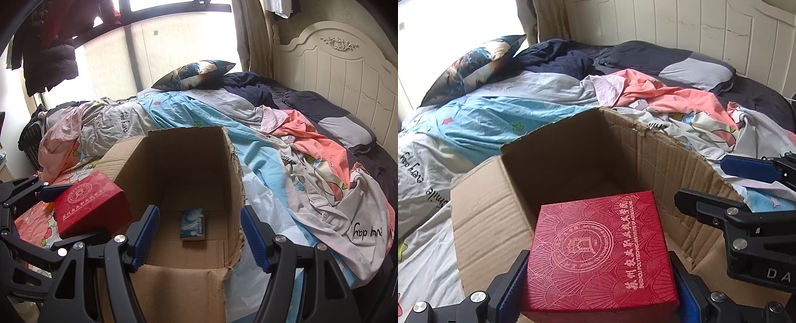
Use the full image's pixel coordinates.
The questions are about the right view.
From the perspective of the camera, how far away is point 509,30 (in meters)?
1.184

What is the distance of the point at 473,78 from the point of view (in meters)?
0.630

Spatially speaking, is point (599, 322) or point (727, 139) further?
point (727, 139)

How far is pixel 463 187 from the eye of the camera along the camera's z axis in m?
0.223

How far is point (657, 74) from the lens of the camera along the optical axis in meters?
0.812

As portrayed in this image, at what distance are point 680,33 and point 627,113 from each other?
2.594 feet

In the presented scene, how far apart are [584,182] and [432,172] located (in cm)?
37.6

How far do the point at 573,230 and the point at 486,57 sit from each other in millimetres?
698

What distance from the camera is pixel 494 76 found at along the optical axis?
670 mm

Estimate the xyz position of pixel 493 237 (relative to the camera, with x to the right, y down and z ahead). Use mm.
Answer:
(-90, 63, 164)

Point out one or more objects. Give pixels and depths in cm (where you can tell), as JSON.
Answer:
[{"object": "open cardboard box", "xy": [570, 164], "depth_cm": 34.5}, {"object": "flat red gift box", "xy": [601, 256], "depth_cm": 9.1}, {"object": "white headboard", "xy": [676, 16]}]

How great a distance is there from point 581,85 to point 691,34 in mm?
739

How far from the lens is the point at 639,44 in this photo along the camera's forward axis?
0.980m

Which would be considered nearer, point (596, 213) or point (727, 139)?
point (596, 213)

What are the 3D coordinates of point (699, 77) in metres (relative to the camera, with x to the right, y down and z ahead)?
(0.388, -0.343, 0.734)

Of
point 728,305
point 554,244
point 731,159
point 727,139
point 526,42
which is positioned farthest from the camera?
point 526,42

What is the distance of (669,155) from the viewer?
0.794ft

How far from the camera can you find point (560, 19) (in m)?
1.305
